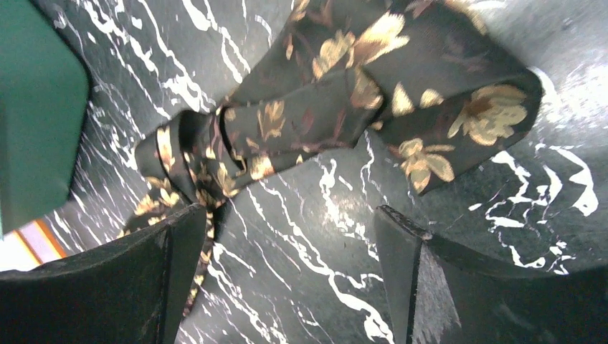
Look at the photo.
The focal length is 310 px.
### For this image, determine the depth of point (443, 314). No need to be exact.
78 mm

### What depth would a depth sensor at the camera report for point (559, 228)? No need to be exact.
148 mm

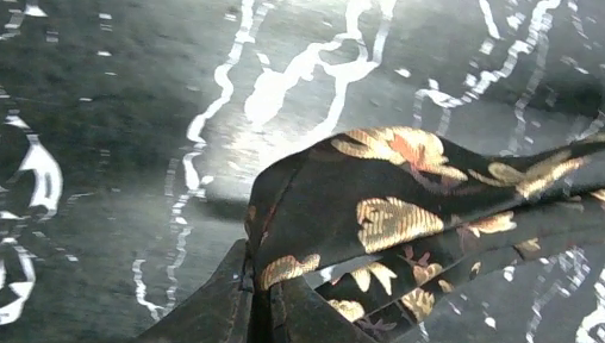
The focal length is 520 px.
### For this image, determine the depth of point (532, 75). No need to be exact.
232 mm

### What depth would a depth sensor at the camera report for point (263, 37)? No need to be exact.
191 mm

